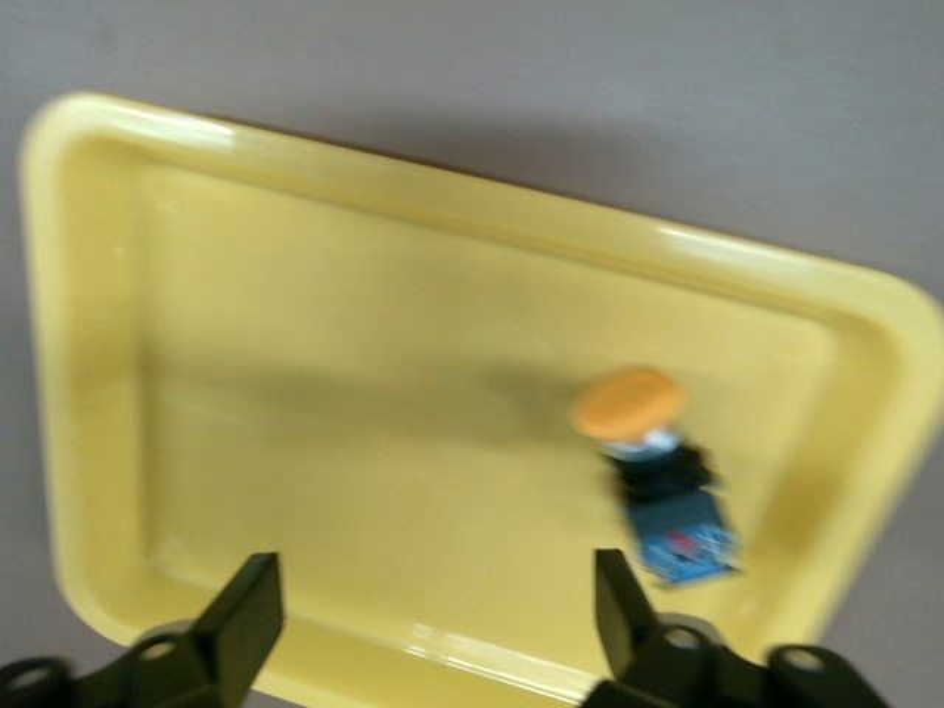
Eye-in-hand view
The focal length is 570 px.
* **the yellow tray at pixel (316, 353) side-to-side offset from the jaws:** left by 57 mm
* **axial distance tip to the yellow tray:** 88 mm
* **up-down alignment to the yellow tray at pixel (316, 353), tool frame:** up by 51 mm
